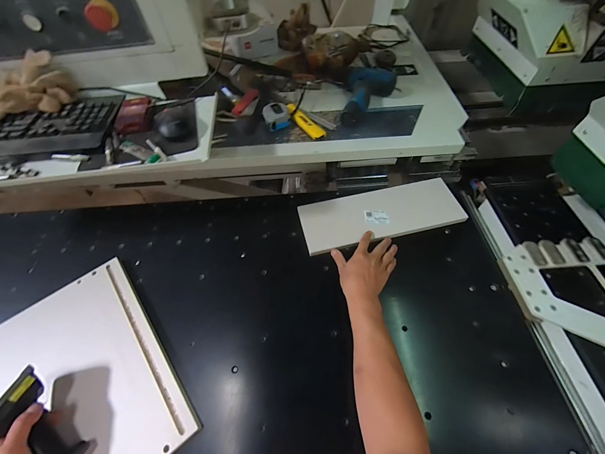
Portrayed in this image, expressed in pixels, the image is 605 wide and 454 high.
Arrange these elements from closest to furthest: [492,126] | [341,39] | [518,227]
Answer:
[518,227] < [341,39] < [492,126]

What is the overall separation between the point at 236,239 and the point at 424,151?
1.656ft

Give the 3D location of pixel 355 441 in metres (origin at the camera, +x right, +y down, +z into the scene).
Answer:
(0.086, 0.348, 0.432)

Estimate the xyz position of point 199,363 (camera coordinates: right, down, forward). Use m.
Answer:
(-0.199, 0.261, 0.512)

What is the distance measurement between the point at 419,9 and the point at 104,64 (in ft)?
4.148

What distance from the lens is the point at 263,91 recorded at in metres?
0.748

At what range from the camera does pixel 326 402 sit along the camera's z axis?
0.478 meters

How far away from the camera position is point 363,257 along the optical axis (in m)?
0.556

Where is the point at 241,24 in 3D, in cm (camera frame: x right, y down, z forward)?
(-12.8, -42.7, 55.7)

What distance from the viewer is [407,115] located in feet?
2.267

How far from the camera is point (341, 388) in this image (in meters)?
0.482

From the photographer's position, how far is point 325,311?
0.558 m

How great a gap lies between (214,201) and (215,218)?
64 mm

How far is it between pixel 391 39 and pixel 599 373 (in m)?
1.018

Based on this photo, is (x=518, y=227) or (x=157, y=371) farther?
(x=518, y=227)

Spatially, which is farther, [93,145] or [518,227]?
[518,227]

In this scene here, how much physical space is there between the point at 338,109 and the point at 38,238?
843 millimetres

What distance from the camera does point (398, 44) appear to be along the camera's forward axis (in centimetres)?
87.5

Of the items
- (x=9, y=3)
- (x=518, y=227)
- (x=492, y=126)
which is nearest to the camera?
(x=9, y=3)

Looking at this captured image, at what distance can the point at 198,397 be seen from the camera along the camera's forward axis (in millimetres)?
483

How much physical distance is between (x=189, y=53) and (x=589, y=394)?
1.027 metres

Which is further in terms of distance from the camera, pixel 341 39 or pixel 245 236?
pixel 341 39

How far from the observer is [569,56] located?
617 mm
